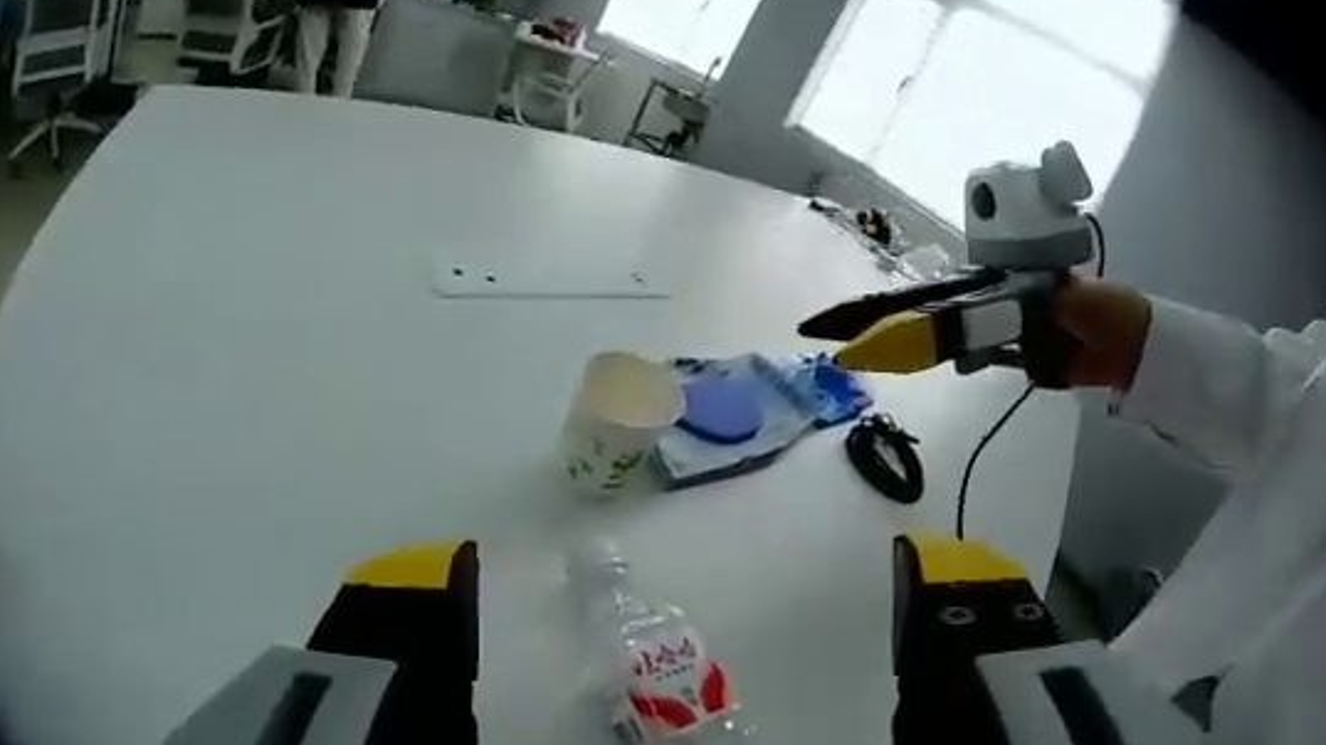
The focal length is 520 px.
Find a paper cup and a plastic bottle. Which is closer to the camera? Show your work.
Paper cup: pixel (628, 400), depth ≈ 32.0 cm
Plastic bottle: pixel (665, 696), depth ≈ 17.8 cm
Compare the depths: 17.8 < 32.0
Closer: plastic bottle
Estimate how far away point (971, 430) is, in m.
0.716
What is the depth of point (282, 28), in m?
1.747
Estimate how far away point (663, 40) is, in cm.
371.2
